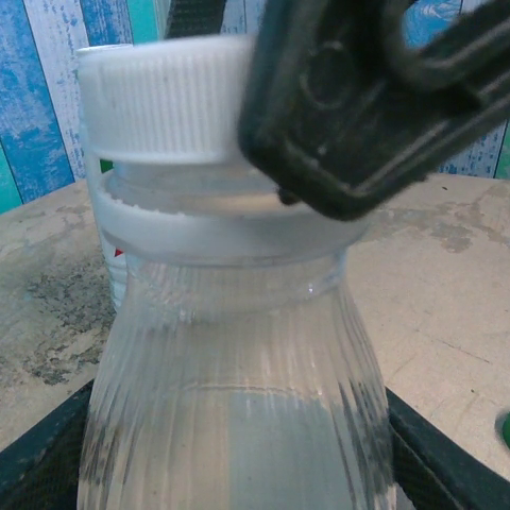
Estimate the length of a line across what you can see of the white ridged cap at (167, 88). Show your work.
Real span ≈ 1.4 cm
Endpoints: (166, 42), (170, 164)
Span in pixels = √((170 − 166)² + (164 − 42)²) = 122 px
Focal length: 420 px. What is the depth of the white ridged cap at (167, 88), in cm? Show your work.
Depth = focal length × real span / span in pixels = 420 × 1.4 / 122 = 4.8 cm
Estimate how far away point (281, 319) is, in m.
0.066
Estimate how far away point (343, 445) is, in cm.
6.7
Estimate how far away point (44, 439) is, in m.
0.066
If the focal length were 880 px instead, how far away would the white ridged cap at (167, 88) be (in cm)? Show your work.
Depth = focal length × real span / span in pixels = 880 × 1.4 / 122 = 10.1 cm
